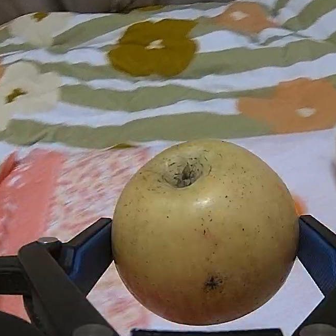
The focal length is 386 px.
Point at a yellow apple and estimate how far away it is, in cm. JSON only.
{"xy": [205, 236], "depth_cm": 11.2}
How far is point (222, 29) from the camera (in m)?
1.019
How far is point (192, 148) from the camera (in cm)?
13.7
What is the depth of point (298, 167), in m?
0.433
